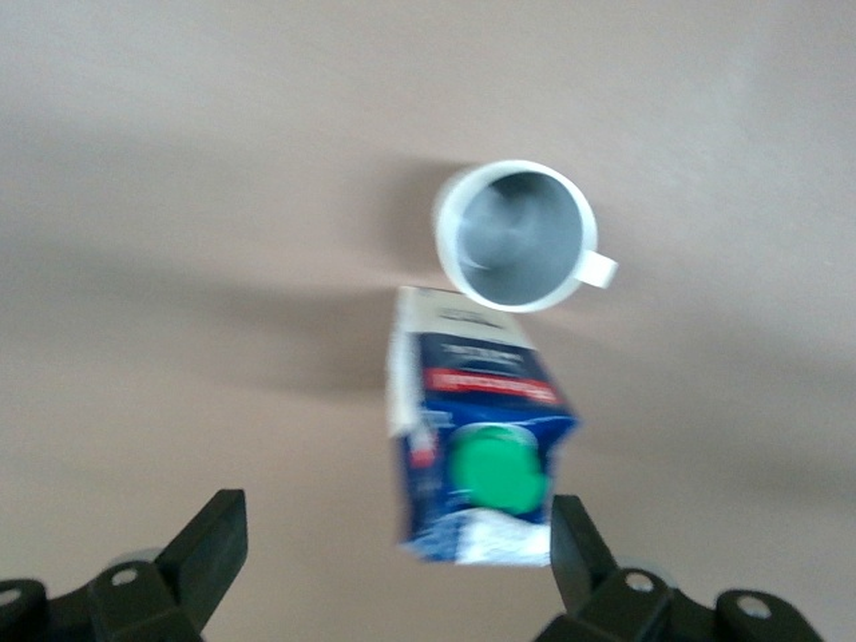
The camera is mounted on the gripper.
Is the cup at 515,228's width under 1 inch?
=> No
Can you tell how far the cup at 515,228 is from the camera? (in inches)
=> 14.7 inches
